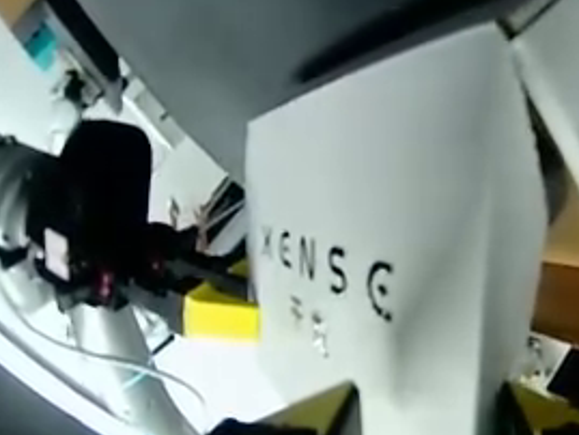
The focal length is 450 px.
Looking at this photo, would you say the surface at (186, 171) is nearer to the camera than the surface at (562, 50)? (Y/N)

N.

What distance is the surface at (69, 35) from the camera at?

112.6 cm.

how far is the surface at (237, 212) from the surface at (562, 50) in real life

196.9 cm.

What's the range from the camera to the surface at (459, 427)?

10.2 cm.

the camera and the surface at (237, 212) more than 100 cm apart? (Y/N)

Y.

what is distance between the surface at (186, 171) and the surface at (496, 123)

324.5 cm.

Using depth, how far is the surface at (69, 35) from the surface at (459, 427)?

136.6 cm.

